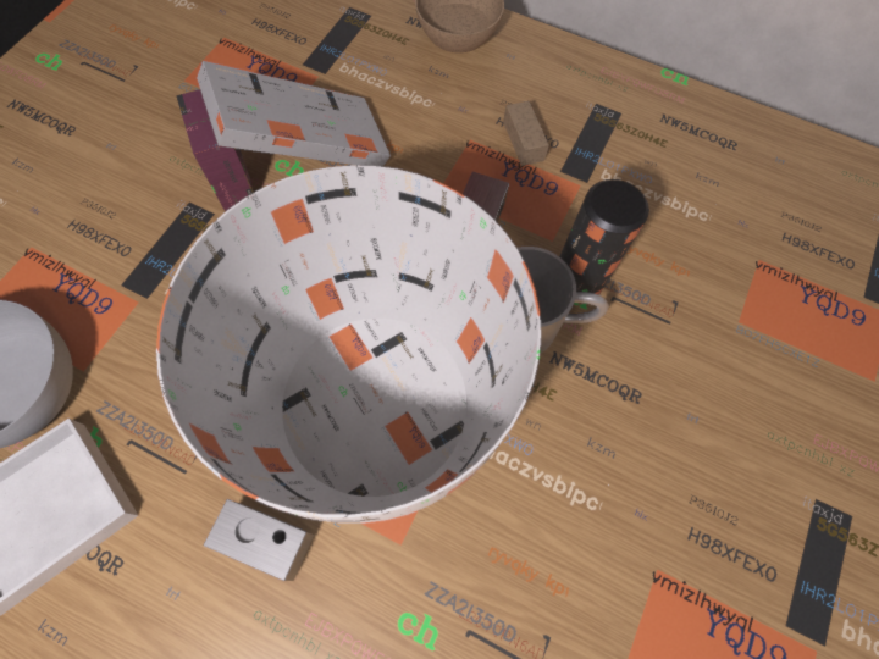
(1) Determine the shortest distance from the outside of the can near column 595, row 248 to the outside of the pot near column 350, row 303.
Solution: approx. 9.8 cm
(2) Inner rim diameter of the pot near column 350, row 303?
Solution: approx. 23.2 cm
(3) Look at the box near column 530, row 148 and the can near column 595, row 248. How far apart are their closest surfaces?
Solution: approx. 12.4 cm
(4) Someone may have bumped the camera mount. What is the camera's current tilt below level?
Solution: approx. 67°
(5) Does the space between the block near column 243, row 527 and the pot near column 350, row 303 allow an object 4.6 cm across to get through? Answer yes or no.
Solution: no
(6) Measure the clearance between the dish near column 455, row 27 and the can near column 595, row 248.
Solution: approx. 29.0 cm
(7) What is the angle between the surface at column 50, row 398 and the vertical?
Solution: approx. 4°
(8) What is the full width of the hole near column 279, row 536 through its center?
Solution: approx. 1.1 cm
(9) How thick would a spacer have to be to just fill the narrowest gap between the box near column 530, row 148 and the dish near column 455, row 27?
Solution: approx. 10.2 cm
